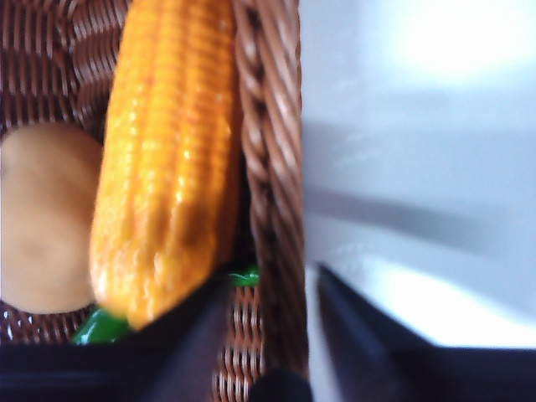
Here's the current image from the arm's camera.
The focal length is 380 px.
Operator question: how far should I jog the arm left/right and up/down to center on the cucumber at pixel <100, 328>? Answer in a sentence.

Lining up the fingers on the cucumber at pixel <100, 328> means moving them 74 millimetres to the left and 35 millimetres down.

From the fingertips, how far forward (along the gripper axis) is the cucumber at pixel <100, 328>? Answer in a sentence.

Along the gripper's pointing direction, the cucumber at pixel <100, 328> lies ahead of the fingertips by 24 millimetres.

